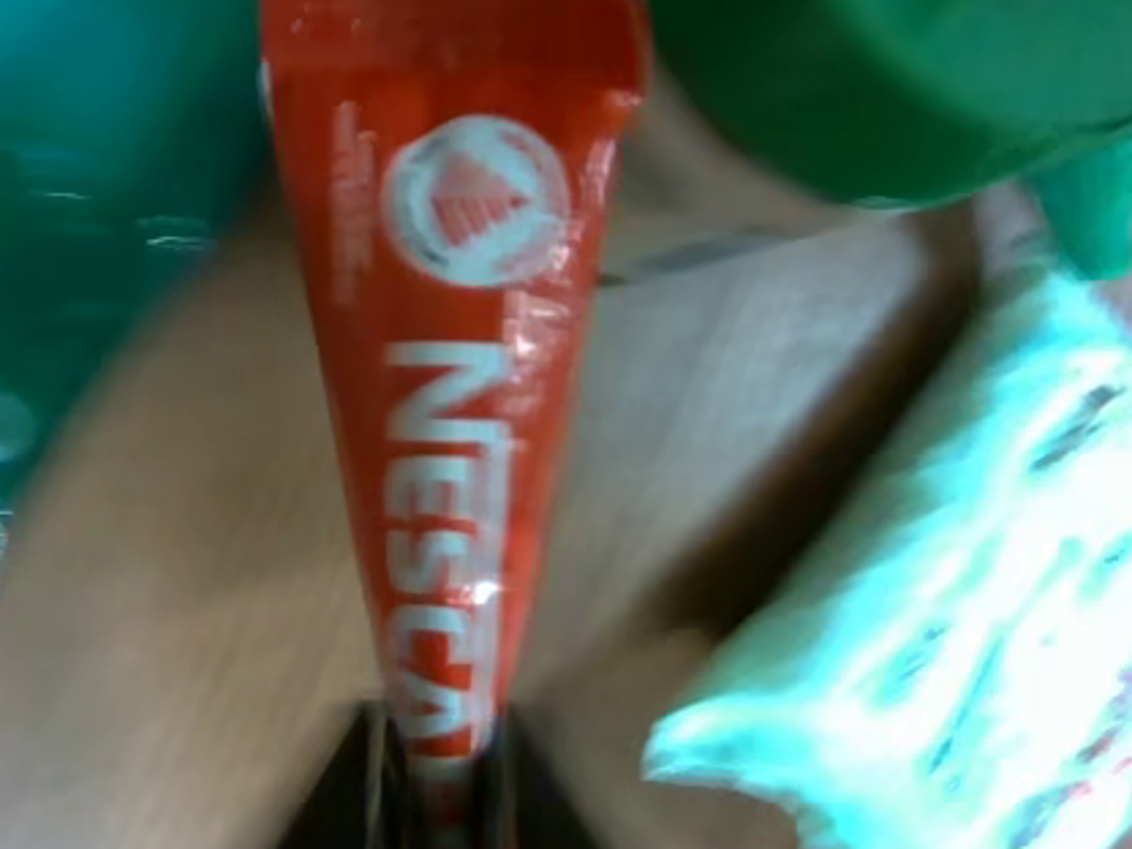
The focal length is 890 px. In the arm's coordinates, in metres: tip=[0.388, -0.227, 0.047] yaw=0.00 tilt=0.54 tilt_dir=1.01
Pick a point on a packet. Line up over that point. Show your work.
Packet: at (453, 50)
Spot straight below the gripper: (438, 743)
Error right in the image ≈ -0.011 m
Error up in the image ≈ 0.057 m
Image right, in the arm's axes = (cos(yaw), sin(yaw)) = (cos(0.00), sin(0.00)) = (1.000, 0.000)
Image up, in the arm's axes = (-sin(yaw), cos(yaw)) = (0.000, 1.000)
Move = error right × image right + error up × image up = -0.011 × (1.000, 0.000) + 0.057 × (0.000, 1.000) = (-0.011, 0.057) m
Target = tip + move = (0.388, -0.227) + (-0.011, 0.057) = (0.377, -0.170) m
Distance to move = √((-0.011)² + 0.057²) = 0.058 m
Lined up already (within 0.02 m)? 0.058 ≥ 0.02, so no
